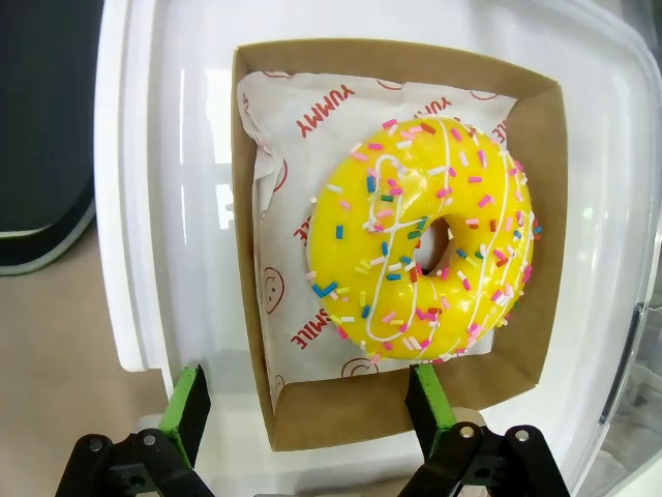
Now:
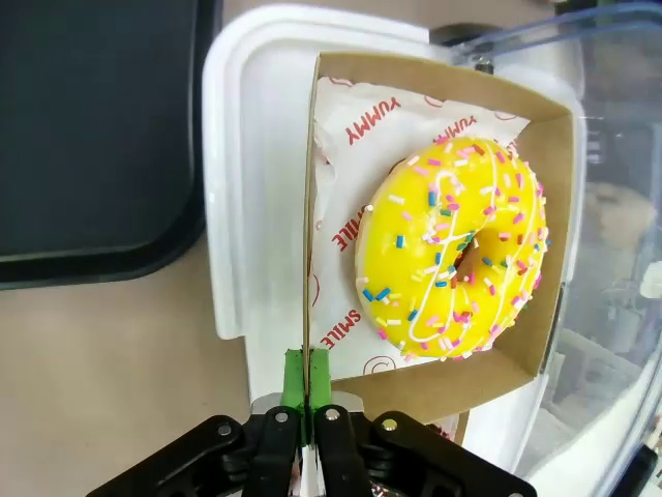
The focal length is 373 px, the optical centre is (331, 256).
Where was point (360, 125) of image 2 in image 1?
moved
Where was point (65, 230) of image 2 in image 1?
out of view
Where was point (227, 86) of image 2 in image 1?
[135, 0]
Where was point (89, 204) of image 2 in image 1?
out of view
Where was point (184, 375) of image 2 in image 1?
[107, 407]
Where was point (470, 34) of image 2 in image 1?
out of view
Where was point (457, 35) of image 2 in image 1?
out of view
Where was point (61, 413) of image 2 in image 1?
out of view
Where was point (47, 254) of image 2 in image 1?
out of view
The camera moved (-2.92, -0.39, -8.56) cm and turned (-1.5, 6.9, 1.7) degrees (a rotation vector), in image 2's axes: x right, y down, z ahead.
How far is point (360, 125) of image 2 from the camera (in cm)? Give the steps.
Match in image 1: it moved, so can't triangulate
Estimated depth ≈ 13.6 cm
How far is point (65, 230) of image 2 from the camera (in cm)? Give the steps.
Match in image 1: out of view, so can't triangulate
Estimated depth ≈ 17.5 cm
